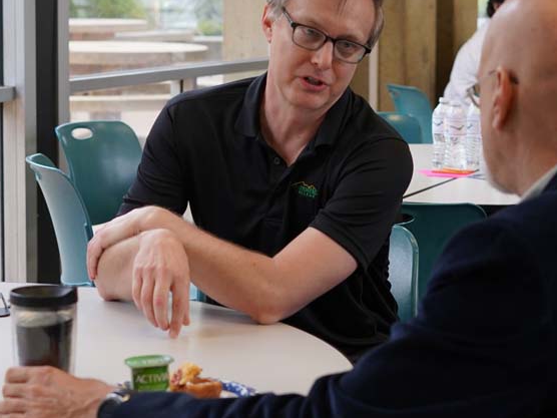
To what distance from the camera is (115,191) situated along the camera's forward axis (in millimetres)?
4035

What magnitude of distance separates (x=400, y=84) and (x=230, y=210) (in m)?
4.74

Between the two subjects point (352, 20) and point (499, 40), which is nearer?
point (499, 40)

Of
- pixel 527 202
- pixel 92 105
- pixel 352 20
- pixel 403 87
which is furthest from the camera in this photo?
pixel 403 87

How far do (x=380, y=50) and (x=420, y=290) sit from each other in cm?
428

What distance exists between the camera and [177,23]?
580 cm

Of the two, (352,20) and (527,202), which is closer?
(527,202)

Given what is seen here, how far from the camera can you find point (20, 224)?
4.66 metres

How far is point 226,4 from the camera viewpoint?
624 centimetres

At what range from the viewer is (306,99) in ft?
7.84

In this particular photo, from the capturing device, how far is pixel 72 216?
3.38 metres

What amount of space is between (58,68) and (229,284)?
2.75 meters

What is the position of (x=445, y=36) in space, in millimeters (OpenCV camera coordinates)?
(1080, -1118, 7756)

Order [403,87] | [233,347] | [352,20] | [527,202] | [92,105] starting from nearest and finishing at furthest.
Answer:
[527,202] < [233,347] < [352,20] < [92,105] < [403,87]

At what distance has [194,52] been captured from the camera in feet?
19.4

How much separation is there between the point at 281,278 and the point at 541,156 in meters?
0.77

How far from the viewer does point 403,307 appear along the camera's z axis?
2702 millimetres

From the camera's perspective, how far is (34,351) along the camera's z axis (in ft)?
5.47

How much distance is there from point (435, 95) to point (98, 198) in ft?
13.6

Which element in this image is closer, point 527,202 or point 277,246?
point 527,202

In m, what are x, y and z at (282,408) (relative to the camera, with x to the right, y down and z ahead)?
(0.00, 0.24, 1.43)

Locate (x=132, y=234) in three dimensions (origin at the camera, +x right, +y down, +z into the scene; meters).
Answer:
(-0.27, 0.05, 2.20)

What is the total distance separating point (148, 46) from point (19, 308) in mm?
3972
